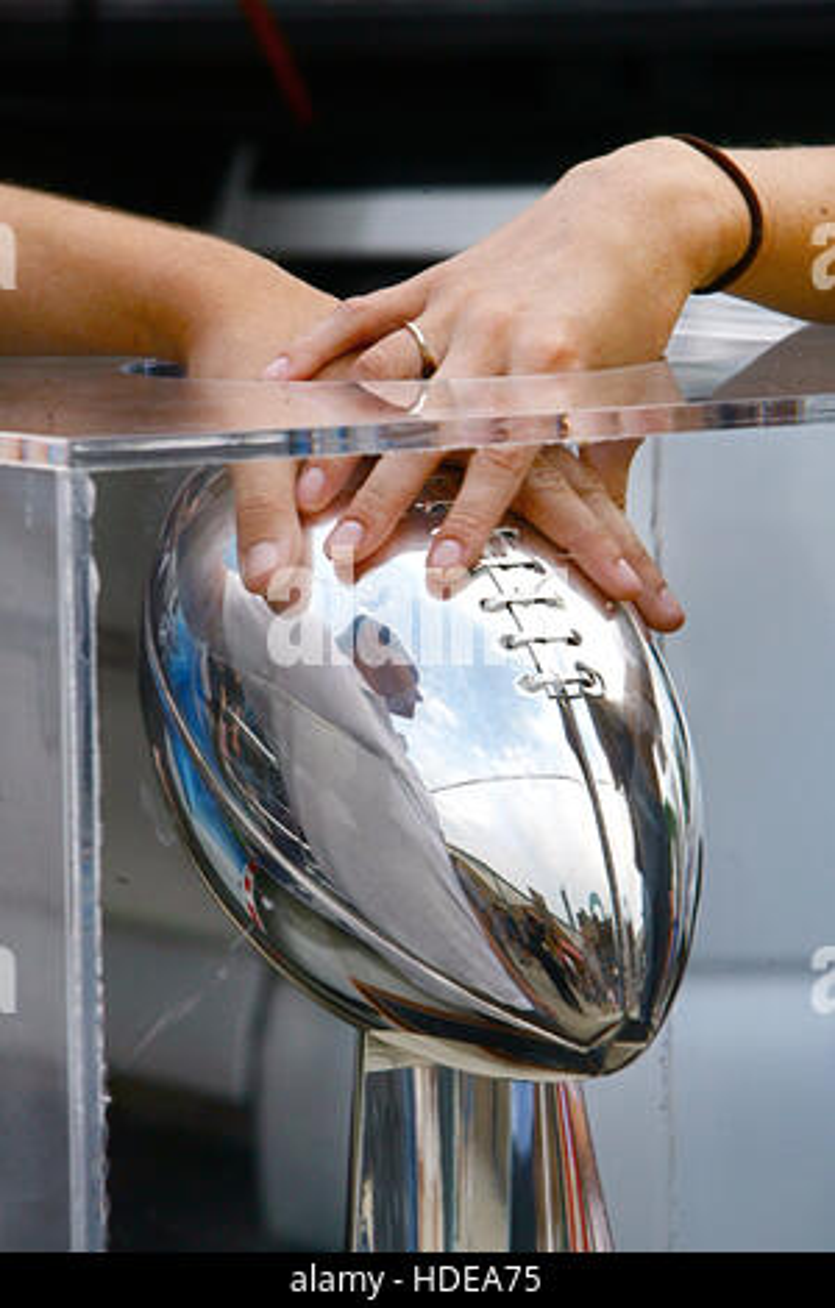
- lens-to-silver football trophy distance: 1.3 m.
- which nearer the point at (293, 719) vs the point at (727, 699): The point at (293, 719).
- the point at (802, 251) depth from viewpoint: 1.7 m.
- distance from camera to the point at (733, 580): 1.8 m.
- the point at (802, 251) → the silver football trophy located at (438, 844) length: 0.5 m.
